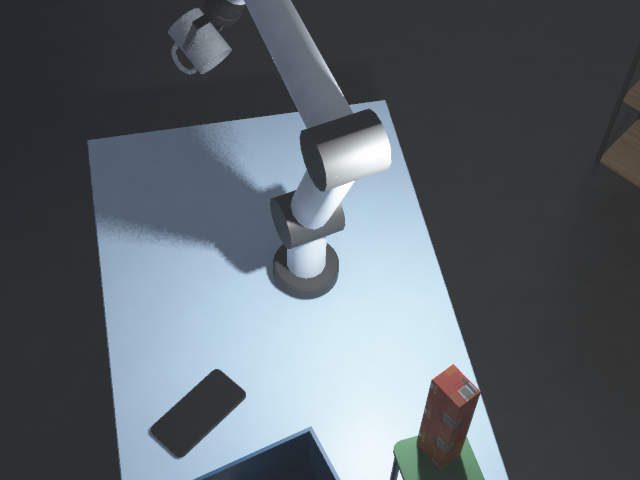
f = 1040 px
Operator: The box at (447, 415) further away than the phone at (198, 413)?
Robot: no
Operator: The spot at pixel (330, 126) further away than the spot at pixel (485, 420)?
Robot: no
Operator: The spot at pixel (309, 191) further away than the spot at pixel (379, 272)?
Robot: no
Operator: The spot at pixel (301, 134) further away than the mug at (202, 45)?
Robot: no
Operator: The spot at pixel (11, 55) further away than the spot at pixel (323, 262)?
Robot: yes
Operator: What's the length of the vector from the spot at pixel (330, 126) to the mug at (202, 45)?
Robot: 0.69 metres
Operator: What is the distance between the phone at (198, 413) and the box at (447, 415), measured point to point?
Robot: 0.58 metres
